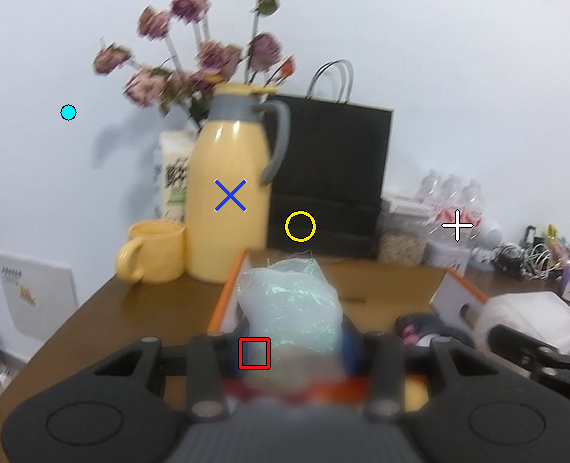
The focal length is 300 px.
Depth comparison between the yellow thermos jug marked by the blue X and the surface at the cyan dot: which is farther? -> the surface at the cyan dot
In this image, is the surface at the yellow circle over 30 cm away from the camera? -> yep
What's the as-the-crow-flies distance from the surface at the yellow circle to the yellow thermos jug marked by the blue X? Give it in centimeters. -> 20.3 cm
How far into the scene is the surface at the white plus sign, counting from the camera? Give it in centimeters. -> 66.3 cm
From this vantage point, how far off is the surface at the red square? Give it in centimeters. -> 12.2 cm
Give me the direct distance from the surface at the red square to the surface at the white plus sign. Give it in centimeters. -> 70.2 cm
